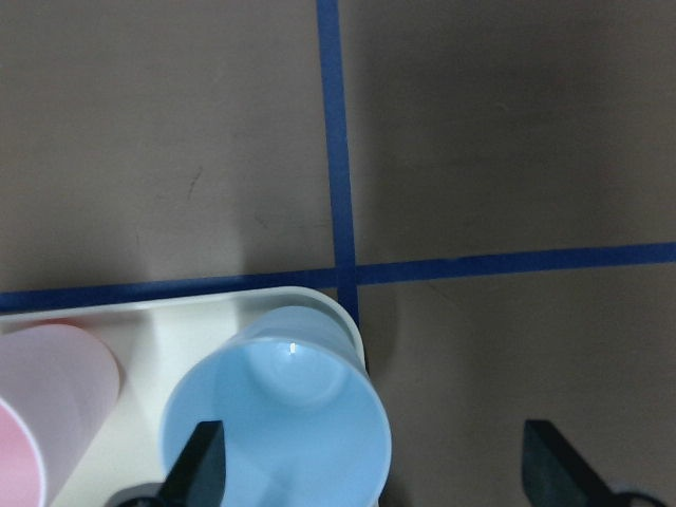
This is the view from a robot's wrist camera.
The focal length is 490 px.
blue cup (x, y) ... 277,418
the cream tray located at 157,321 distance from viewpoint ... 217 millimetres
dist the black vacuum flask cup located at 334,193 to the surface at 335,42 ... not visible
